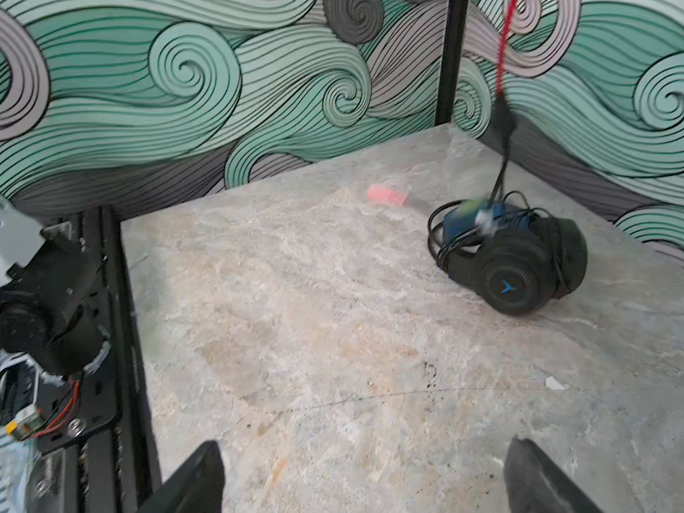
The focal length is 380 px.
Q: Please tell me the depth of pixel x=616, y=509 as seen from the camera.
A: about 0.334 meters
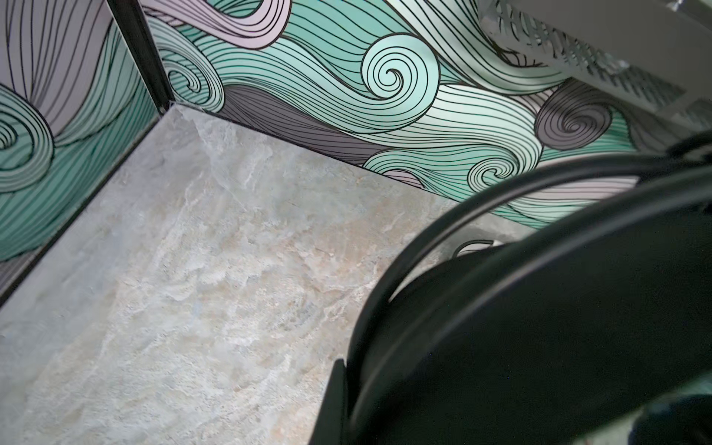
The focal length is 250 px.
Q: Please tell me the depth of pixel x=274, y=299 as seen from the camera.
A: about 0.400 meters
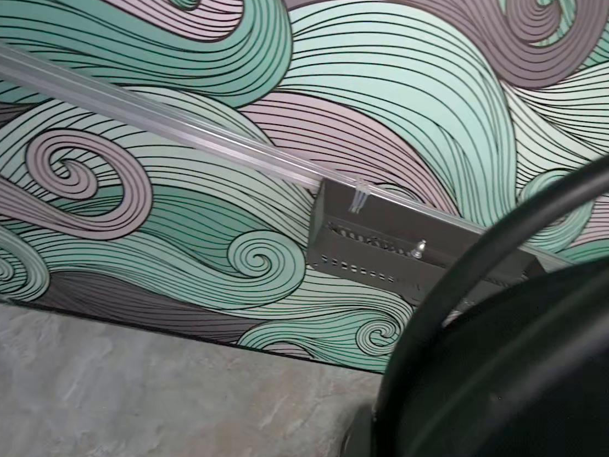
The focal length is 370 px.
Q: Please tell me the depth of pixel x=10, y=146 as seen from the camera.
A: about 0.599 meters
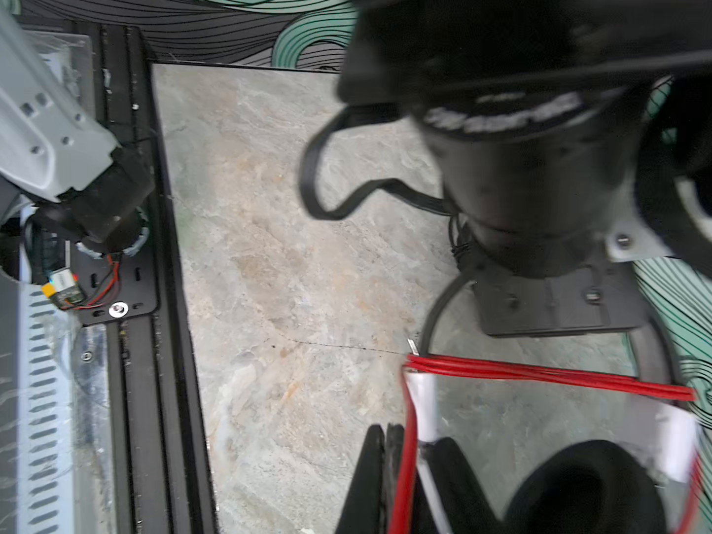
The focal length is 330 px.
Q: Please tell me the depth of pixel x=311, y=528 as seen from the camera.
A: about 0.386 meters
